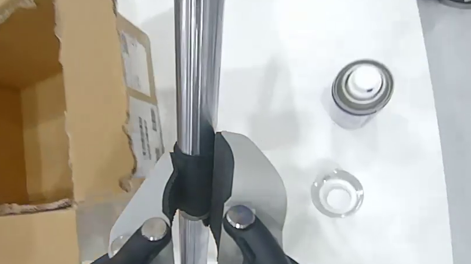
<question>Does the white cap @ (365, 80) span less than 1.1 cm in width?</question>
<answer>no</answer>
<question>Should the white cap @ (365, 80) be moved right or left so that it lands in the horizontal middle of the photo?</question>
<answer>left</answer>
